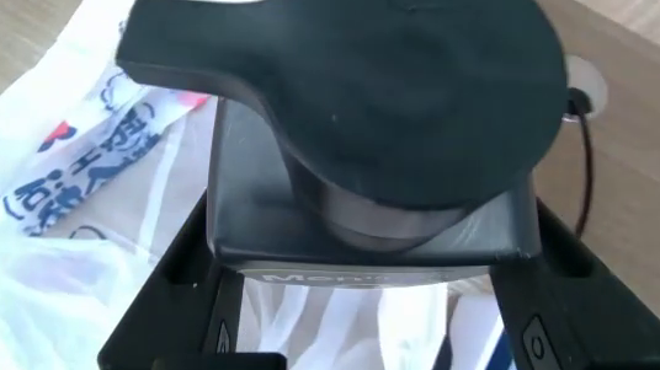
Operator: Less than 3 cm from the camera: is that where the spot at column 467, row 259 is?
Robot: No.
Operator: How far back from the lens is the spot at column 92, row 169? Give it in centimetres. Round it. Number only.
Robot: 25
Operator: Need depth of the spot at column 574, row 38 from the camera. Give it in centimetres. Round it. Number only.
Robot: 31
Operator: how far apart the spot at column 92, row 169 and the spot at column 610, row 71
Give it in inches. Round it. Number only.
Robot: 15
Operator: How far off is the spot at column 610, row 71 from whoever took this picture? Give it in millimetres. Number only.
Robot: 306
